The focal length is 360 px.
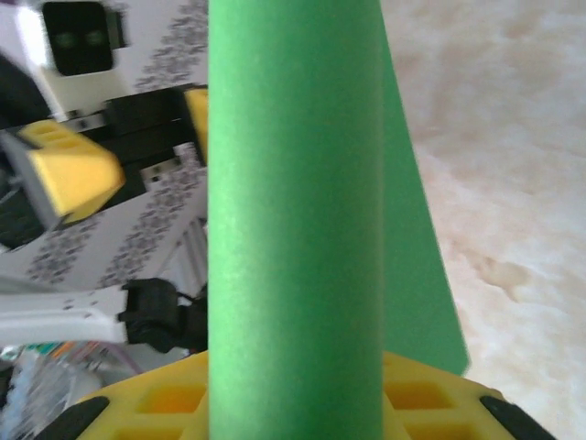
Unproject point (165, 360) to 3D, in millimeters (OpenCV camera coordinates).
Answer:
(-235, 251, 659)

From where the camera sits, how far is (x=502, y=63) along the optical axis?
382 millimetres

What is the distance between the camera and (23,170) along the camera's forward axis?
0.617ft

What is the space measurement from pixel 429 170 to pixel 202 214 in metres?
0.55

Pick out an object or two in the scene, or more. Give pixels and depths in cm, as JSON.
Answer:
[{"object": "close green paper", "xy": [293, 229], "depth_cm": 4.7}]

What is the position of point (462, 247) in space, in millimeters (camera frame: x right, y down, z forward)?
(159, 22, 335)

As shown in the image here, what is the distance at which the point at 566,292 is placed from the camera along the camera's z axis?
26.4 cm

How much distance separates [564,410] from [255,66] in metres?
0.30

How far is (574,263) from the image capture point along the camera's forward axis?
26.7 centimetres

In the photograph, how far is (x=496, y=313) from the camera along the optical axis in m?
0.29

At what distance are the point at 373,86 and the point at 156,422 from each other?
0.06 m

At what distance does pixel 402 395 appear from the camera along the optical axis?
7.1 cm

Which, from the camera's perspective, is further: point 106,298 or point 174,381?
point 106,298

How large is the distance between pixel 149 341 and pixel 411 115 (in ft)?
1.47

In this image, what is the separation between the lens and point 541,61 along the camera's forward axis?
34.9cm

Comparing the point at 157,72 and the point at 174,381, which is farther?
the point at 157,72

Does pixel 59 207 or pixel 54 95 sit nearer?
pixel 59 207

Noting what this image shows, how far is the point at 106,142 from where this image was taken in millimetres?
248
